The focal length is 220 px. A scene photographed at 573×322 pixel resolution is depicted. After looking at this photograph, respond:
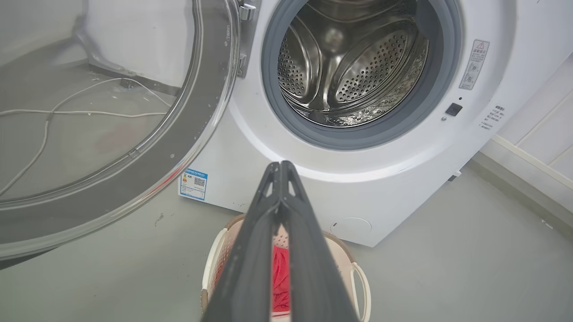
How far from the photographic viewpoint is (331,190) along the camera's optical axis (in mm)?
544

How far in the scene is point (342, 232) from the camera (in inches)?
25.38

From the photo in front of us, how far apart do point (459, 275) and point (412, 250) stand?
179 mm

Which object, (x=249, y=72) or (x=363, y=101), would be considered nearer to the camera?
(x=249, y=72)

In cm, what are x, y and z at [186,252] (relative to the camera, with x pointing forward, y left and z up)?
(53.4, 24.4, -24.0)

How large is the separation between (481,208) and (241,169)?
4.292 feet

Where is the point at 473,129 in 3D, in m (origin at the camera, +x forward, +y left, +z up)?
(0.411, -0.364, 0.049)

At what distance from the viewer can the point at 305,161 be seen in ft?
1.70

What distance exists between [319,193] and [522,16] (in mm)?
479

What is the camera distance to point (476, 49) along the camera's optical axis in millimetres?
349

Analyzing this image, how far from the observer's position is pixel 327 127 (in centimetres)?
49.7

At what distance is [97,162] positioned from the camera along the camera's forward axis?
9.57 inches

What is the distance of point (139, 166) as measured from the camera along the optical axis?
0.913ft

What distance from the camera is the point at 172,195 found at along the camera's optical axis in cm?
64.4

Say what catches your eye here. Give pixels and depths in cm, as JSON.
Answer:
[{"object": "warning-triangle label", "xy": [474, 64], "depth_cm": 36.2}]

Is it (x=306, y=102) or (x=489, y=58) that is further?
(x=306, y=102)

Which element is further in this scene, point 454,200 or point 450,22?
point 454,200

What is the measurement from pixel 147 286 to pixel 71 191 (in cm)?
33.7
